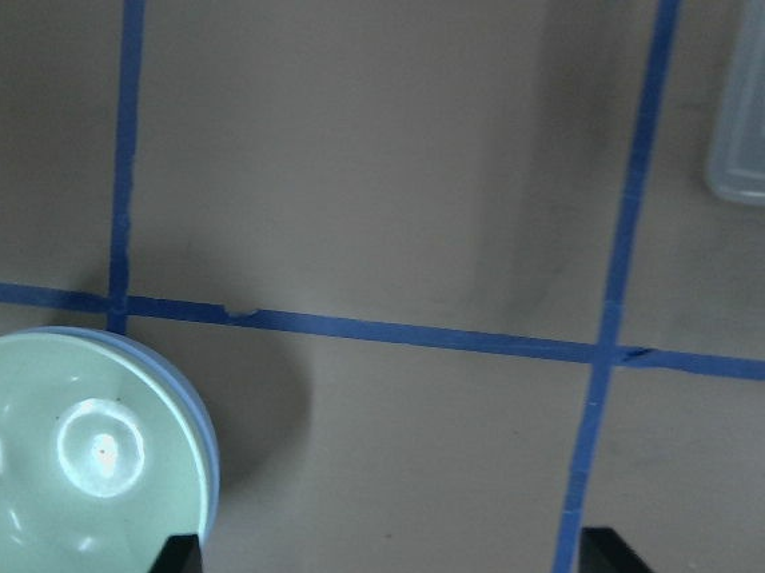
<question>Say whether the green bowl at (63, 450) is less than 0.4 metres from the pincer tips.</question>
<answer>Yes.</answer>
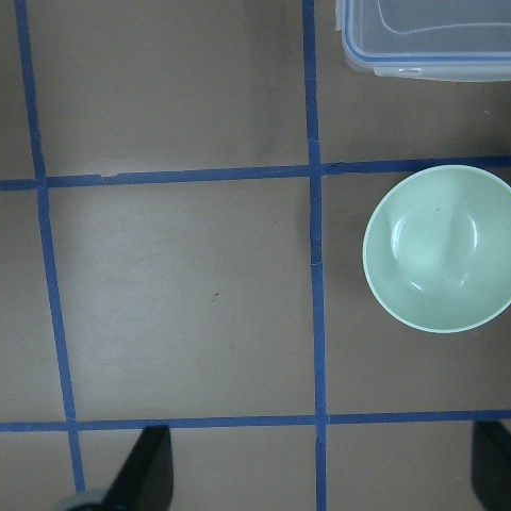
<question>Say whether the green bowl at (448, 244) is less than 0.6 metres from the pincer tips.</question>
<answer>Yes.</answer>
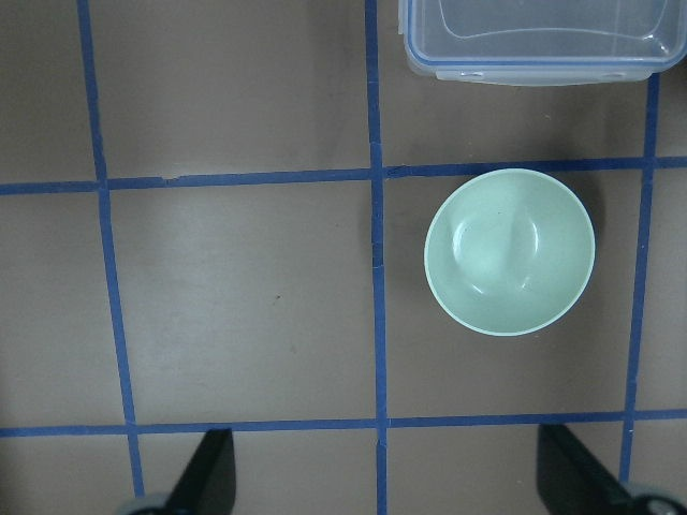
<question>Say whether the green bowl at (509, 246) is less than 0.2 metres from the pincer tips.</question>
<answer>No.</answer>
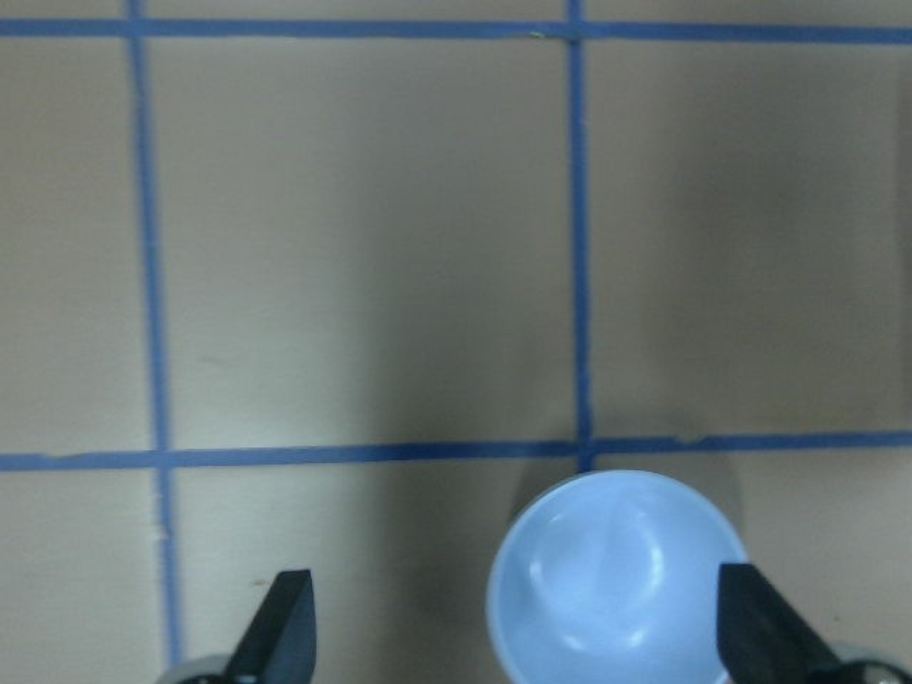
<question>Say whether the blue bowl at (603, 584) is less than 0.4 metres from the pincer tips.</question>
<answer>Yes.</answer>
